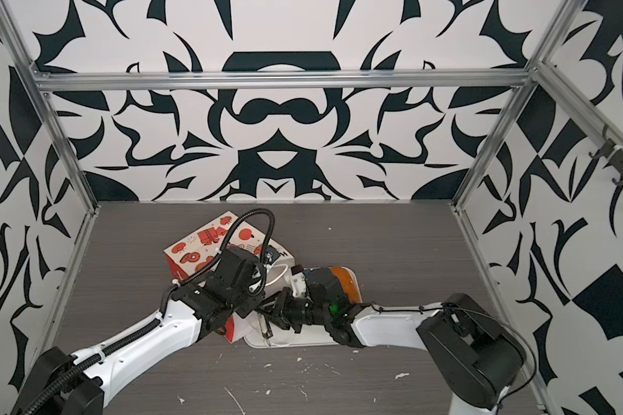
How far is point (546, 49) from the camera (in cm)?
88.0
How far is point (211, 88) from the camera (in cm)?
98.8
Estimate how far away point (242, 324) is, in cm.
93.7
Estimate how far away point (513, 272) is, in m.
1.023
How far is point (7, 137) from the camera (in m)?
0.882
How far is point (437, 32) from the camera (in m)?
0.887
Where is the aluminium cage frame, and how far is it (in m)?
(528, 76), 0.934 m
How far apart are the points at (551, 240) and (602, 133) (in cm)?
27.3
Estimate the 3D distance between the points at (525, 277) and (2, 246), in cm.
124.1
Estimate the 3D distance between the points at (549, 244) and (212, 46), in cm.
90.0
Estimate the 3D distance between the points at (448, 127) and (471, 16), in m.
0.289
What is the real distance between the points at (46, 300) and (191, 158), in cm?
55.4
